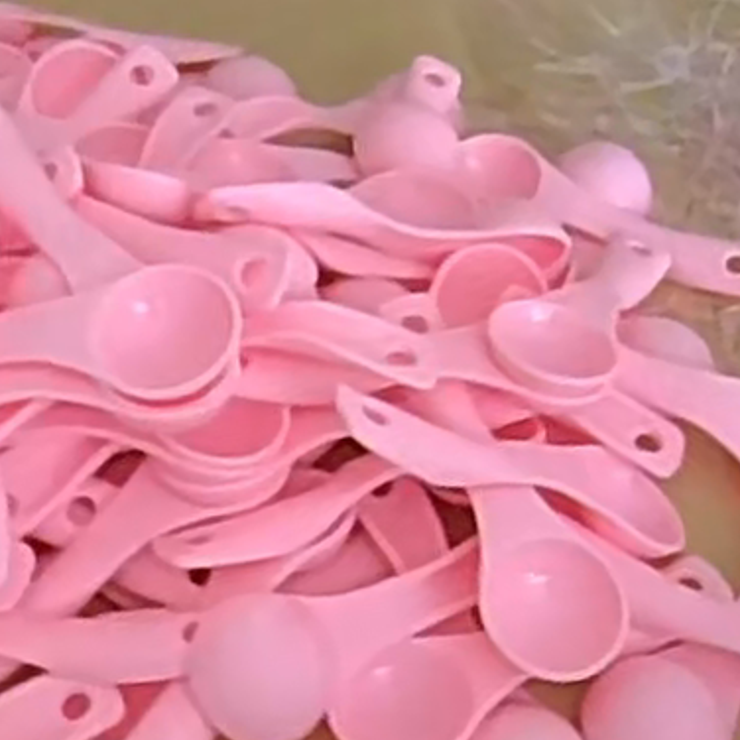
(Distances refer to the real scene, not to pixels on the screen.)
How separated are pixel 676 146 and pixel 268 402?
0.682 feet

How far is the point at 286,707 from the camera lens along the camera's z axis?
0.339 metres

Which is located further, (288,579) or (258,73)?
(258,73)

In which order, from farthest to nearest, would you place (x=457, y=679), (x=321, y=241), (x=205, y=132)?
1. (x=205, y=132)
2. (x=321, y=241)
3. (x=457, y=679)

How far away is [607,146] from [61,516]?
0.238 meters

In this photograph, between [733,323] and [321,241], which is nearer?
[321,241]

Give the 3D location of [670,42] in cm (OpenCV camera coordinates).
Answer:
(11.7, -12.8, 54.9)

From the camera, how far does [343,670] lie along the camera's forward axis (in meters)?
0.350

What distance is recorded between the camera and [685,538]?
1.291ft

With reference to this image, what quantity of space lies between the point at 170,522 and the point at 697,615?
13.9 cm

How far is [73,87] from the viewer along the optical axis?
1.498 ft

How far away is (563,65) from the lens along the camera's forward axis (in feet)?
1.775

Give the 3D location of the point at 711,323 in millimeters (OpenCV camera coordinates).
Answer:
(109, -15, 455)

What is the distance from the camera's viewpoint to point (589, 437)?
398 millimetres

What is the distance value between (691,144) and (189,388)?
242mm

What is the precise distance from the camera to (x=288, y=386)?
0.367 meters

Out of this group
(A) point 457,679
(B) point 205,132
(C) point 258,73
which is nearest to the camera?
(A) point 457,679

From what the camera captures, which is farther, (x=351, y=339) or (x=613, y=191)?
(x=613, y=191)

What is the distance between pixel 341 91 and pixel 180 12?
0.271 ft

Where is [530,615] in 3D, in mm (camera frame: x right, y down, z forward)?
(39, 60, 350)

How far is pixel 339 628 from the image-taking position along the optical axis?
35.4 centimetres

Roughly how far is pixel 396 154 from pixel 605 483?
140mm

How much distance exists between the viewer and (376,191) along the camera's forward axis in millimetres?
449
